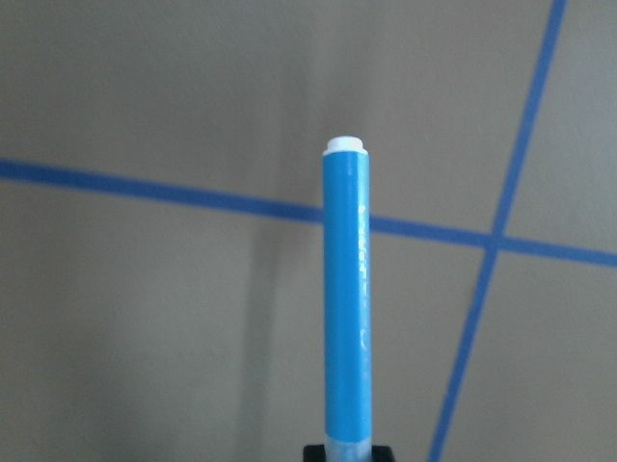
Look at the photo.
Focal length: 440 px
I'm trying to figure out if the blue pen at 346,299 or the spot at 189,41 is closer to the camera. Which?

blue pen at 346,299

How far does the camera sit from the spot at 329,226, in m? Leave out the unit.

0.154

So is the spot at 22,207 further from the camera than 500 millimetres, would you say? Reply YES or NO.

NO.

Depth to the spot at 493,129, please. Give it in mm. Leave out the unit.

287

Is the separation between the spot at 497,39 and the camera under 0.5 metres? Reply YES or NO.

YES.

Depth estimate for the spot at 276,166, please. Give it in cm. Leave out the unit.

25.7

